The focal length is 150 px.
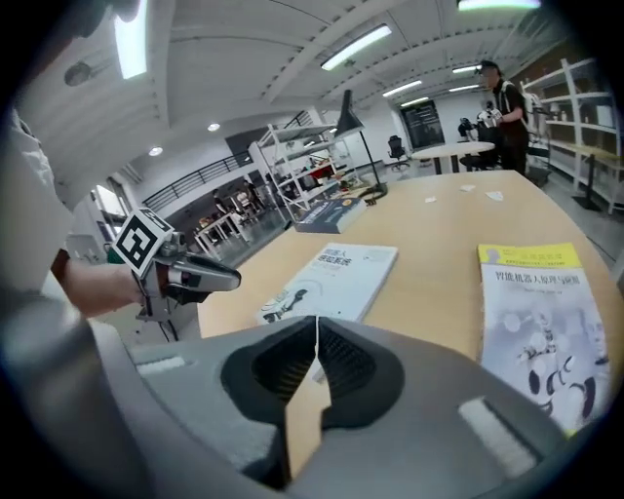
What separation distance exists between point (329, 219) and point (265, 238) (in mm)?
2484

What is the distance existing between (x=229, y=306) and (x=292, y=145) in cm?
314.1

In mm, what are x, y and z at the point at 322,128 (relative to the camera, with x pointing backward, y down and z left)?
(-2721, -2536, -158)

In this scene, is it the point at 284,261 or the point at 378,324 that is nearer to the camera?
the point at 378,324

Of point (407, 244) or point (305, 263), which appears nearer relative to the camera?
point (407, 244)

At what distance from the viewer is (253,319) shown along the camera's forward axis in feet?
0.957

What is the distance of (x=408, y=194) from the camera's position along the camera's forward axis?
0.486m

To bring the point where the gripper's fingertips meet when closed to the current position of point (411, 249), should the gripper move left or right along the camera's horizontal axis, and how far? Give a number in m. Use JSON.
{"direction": "right", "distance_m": 0.198}

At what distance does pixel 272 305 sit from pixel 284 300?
29 millimetres

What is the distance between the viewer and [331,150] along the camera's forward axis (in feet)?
10.170

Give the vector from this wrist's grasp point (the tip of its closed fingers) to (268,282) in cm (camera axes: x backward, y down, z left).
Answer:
(-28.6, 4.8, 12.0)

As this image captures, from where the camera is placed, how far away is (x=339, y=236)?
1.437ft

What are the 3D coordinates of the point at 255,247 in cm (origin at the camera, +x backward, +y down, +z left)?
(-257.3, 3.1, 106.4)

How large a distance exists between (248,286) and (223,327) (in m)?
0.143

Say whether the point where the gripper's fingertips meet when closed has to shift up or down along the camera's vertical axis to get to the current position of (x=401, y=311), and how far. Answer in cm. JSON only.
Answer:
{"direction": "down", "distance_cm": 3.7}

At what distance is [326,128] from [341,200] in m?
3.289

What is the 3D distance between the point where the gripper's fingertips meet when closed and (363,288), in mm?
156

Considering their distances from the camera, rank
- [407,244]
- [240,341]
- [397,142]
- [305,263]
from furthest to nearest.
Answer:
1. [397,142]
2. [305,263]
3. [407,244]
4. [240,341]

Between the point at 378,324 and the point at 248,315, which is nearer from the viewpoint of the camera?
the point at 378,324

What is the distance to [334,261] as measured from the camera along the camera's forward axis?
0.335 metres

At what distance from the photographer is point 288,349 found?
7.7cm

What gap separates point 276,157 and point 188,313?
3026 mm

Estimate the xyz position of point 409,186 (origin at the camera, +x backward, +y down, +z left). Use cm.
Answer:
(-54.3, -24.9, -40.2)

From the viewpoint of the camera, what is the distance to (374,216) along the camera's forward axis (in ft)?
1.473

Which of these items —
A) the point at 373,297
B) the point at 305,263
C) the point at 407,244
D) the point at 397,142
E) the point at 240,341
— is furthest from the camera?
the point at 397,142

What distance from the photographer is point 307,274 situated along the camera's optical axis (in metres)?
0.338

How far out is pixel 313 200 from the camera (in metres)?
2.871
